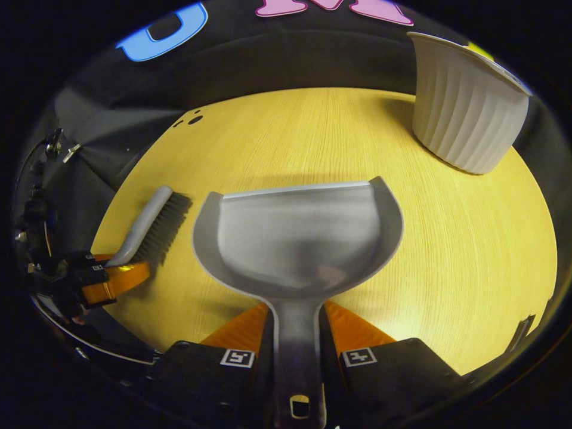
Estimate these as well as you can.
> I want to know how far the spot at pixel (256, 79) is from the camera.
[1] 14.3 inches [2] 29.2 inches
[1] 14.3 inches
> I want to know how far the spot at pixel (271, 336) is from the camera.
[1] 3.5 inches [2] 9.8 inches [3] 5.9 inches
[1] 3.5 inches
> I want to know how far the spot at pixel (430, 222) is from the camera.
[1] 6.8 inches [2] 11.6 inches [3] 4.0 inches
[1] 6.8 inches
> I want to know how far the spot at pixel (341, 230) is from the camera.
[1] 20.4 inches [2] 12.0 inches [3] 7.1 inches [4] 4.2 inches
[3] 7.1 inches
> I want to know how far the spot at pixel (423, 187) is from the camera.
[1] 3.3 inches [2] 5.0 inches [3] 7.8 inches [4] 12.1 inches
[3] 7.8 inches
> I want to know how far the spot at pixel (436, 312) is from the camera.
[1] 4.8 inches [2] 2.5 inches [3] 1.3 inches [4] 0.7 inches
[1] 4.8 inches
